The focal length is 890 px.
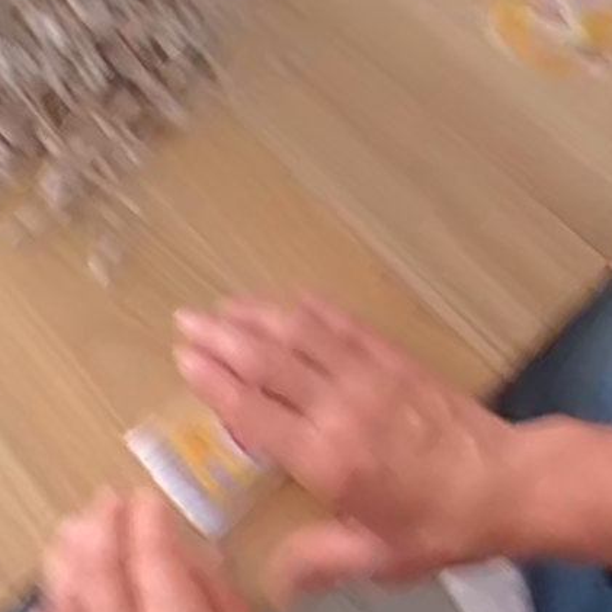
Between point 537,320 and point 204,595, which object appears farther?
point 537,320

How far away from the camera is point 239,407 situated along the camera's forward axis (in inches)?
16.05

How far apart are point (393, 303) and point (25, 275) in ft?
0.66

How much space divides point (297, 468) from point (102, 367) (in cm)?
13.0

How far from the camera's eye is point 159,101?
51.1 centimetres

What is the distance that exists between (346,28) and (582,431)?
293 millimetres

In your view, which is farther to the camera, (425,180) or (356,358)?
(425,180)

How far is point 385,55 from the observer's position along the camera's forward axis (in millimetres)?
544

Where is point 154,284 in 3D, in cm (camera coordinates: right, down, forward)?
(-8.3, -1.2, 48.5)

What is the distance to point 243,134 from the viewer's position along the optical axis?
0.52 metres

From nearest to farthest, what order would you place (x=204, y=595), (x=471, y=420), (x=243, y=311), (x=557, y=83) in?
(x=204, y=595) < (x=471, y=420) < (x=243, y=311) < (x=557, y=83)

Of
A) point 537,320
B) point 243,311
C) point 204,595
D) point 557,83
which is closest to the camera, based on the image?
point 204,595

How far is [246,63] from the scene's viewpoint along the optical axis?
1.742 ft

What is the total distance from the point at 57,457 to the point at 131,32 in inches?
9.43

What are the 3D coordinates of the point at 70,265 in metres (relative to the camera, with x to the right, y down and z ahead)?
(-0.130, -0.022, 0.482)

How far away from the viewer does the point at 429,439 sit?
38.8 centimetres

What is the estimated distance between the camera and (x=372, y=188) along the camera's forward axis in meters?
0.51

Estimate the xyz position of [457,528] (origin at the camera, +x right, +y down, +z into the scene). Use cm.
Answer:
(6.0, 8.9, 37.5)

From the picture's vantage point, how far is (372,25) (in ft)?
1.81

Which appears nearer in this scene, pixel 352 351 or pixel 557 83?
pixel 352 351

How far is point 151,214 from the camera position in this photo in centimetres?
49.6

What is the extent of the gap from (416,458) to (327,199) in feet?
0.59

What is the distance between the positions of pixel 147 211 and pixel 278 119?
0.10 meters
